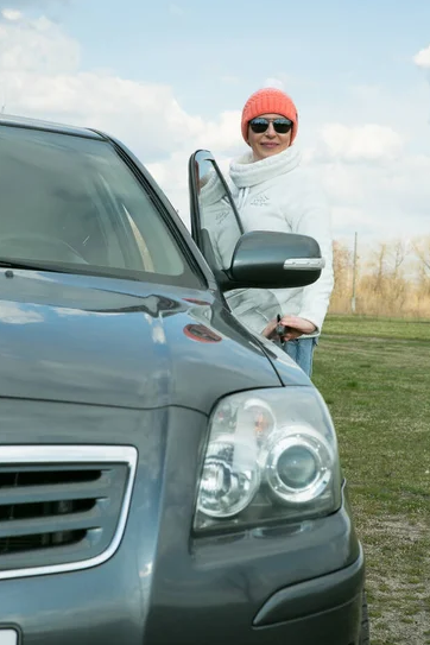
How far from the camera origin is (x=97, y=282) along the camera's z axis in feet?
8.68

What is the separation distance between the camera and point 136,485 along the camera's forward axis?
5.83ft

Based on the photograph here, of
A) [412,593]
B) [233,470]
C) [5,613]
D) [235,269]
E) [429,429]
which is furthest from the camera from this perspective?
[429,429]

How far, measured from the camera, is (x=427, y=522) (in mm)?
5176

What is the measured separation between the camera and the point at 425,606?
12.6 feet

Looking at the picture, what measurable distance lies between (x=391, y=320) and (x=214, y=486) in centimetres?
4215

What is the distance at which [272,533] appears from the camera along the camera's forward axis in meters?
1.88

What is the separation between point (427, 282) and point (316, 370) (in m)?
59.1

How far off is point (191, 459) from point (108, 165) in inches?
69.4

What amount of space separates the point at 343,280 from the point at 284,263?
248 feet

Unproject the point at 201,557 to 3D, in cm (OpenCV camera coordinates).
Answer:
(-2, 40, 178)

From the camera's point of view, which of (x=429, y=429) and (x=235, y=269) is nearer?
(x=235, y=269)

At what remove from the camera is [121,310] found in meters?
2.35

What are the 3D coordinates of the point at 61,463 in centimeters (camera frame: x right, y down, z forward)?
(-25, 23, 174)

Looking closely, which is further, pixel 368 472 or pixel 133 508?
pixel 368 472

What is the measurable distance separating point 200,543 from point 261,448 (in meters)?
0.25

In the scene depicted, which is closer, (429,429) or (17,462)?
(17,462)

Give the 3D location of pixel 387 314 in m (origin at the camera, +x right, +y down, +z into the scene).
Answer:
(7.94, -0.38, 48.57)

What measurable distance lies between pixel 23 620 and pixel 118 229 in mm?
1784

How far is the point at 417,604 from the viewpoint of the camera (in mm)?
3851

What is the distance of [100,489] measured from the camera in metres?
1.76

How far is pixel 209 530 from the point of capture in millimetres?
1834

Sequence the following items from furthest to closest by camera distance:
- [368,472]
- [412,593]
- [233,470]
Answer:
[368,472] > [412,593] > [233,470]
